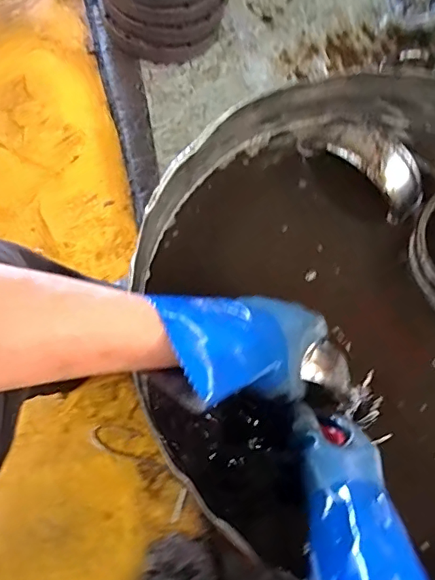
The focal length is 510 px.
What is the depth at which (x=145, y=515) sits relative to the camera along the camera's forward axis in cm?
80.3

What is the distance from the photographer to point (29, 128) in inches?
40.81

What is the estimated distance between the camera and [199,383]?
1.185 ft

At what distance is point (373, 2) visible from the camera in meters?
1.15

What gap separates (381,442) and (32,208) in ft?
2.51

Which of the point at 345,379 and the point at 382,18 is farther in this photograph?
the point at 382,18

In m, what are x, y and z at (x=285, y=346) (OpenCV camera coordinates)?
(0.060, 0.050, 0.443)

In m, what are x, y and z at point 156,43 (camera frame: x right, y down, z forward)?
(-0.121, -0.487, 1.029)

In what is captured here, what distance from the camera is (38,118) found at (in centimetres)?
105.0

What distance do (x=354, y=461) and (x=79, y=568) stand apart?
0.57 metres

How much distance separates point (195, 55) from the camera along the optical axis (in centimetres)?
107.5

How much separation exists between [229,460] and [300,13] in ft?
3.30

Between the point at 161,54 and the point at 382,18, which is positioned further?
the point at 382,18

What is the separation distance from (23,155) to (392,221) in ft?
2.45

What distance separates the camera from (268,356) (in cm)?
42.7

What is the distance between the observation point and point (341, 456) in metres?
0.41

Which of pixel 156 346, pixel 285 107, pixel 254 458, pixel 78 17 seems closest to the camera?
pixel 156 346

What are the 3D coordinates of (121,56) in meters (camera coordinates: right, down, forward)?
(-0.196, -0.481, 1.075)

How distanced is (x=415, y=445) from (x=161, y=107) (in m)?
0.79

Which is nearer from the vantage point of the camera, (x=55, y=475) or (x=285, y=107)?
(x=285, y=107)

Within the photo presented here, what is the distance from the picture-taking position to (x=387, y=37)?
113.7cm

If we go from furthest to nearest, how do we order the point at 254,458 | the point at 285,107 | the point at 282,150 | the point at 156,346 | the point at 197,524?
the point at 197,524 → the point at 282,150 → the point at 285,107 → the point at 254,458 → the point at 156,346

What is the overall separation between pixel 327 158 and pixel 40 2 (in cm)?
85.6
